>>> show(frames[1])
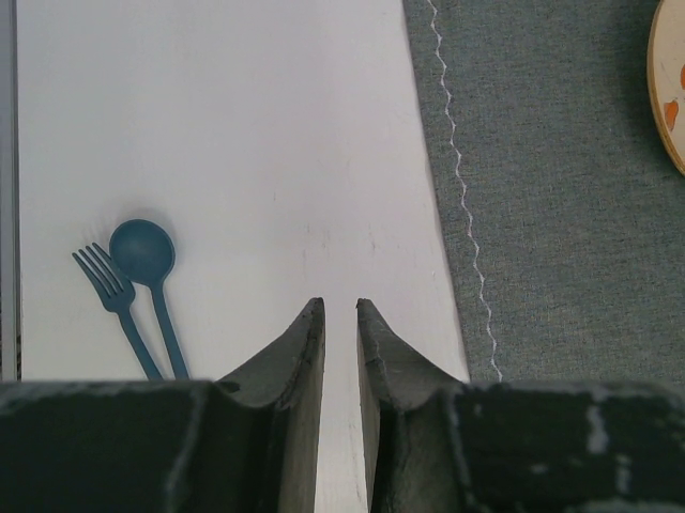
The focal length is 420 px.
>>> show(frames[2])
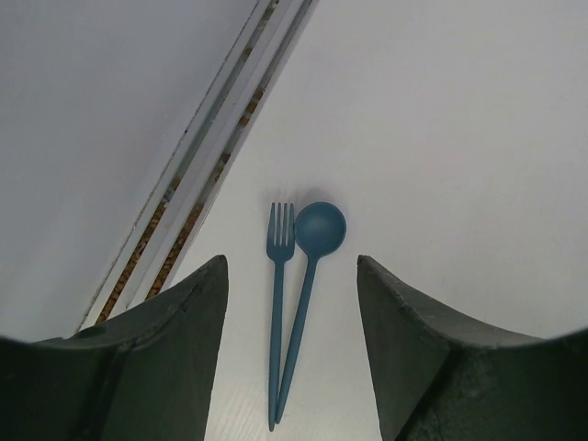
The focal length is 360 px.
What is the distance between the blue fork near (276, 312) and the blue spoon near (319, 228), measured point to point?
76mm.
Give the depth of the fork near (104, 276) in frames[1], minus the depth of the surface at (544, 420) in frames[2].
242mm.
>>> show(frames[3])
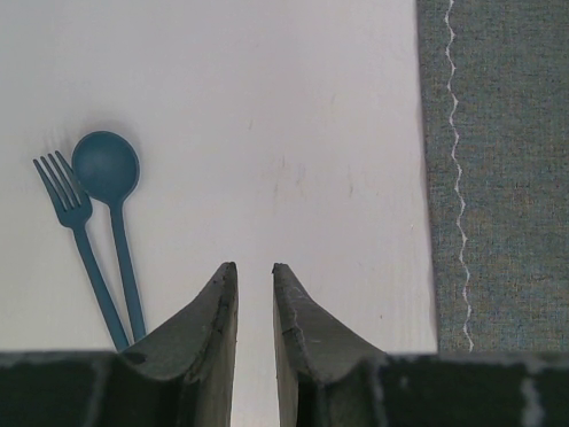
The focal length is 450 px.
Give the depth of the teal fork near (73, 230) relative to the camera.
281mm.
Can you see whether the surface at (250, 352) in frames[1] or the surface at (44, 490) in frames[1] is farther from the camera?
The surface at (250, 352) in frames[1].
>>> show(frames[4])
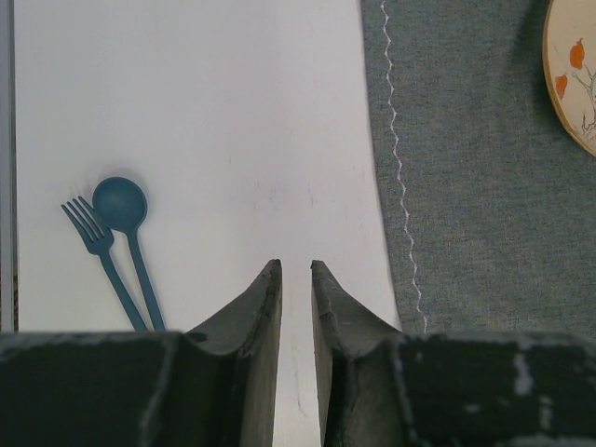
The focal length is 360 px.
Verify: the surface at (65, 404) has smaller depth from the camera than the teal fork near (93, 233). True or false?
True.
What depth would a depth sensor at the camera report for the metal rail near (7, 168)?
318mm.
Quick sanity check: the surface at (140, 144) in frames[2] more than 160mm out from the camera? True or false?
True.
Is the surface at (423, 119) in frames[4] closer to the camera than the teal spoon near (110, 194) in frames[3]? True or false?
False.
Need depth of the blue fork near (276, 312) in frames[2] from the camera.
286mm.
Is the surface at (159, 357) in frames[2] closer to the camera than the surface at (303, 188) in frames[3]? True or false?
True.
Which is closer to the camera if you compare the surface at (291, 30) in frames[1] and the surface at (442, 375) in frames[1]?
The surface at (442, 375) in frames[1].
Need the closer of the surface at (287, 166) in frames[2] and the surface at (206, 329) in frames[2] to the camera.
The surface at (206, 329) in frames[2].
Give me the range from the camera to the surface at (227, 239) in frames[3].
290mm.
